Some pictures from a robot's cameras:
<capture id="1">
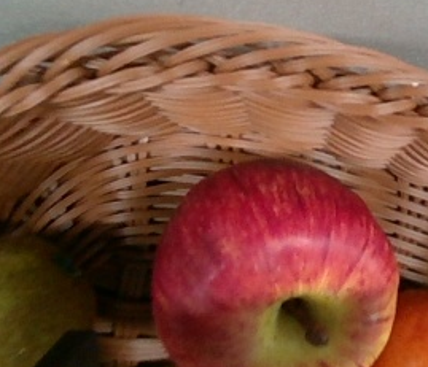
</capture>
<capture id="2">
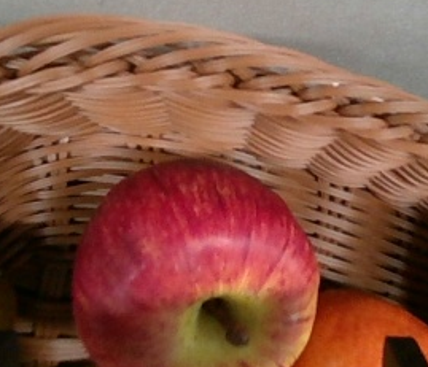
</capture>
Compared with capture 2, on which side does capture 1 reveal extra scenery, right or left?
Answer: left
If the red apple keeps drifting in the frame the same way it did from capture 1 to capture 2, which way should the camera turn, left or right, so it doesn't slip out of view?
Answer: left
